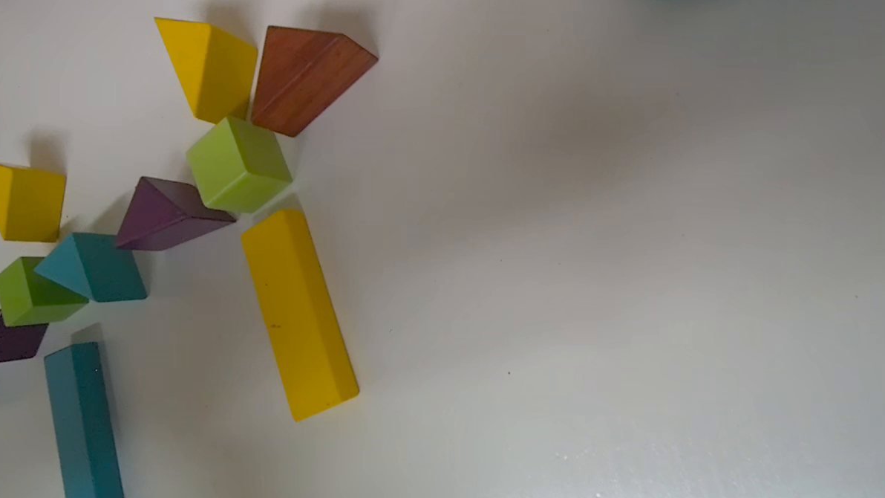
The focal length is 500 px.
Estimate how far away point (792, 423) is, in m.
0.17
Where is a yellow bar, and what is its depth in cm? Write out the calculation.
Pixel: (313, 361)
Opposite edges: (268, 217), (327, 408)
Size in the image = √((327 − 268)² + (408 − 217)²) = 200 px
Physical size ≈ 8.9 cm
Distance from the camera = focal length × physical size ÷ size in the image = 500 × 8.9 ÷ 200 = 22.2 cm
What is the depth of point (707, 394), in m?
0.18
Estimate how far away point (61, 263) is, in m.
0.28
